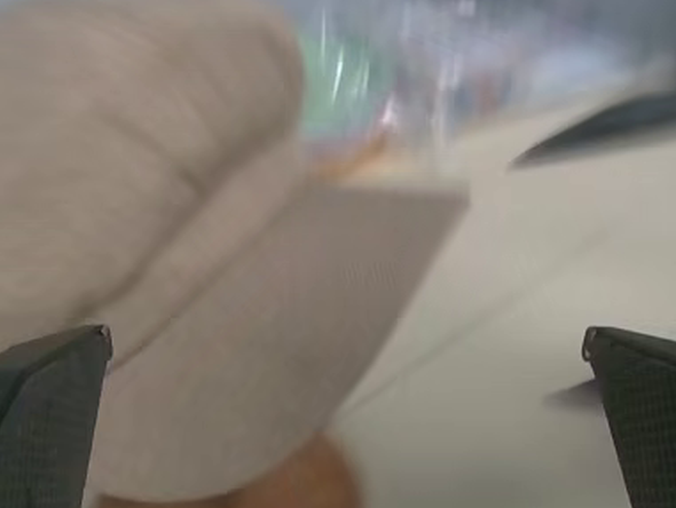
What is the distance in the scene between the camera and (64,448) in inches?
3.19

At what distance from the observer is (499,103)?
2.349ft

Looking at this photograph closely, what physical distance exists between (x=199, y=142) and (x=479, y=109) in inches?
21.59

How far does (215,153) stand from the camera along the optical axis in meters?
0.207

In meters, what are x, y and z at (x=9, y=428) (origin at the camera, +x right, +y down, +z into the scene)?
(-0.033, 0.017, 0.067)

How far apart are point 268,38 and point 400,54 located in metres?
0.508

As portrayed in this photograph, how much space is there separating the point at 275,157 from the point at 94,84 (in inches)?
2.82

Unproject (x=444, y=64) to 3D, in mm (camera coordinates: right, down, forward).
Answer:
(102, -184, 702)

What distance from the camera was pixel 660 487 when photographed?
8.7 centimetres

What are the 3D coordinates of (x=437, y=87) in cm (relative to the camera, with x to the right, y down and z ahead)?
(9.3, -15.7, 68.2)

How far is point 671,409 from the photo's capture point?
0.085m

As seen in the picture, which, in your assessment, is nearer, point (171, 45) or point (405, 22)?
point (171, 45)

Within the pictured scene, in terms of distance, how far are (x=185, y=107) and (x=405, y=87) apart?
514 mm

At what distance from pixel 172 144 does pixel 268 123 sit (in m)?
0.043

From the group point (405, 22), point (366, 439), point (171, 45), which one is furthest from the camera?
point (405, 22)

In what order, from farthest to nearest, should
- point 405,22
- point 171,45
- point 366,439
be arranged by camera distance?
point 405,22 > point 366,439 > point 171,45

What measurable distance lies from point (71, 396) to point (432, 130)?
1.945ft

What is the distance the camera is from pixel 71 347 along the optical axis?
3.44 inches

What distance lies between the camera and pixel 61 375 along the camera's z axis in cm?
8.1

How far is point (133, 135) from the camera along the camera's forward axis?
18.7 centimetres

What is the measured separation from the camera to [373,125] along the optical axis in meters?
0.648

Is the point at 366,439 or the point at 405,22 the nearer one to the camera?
the point at 366,439
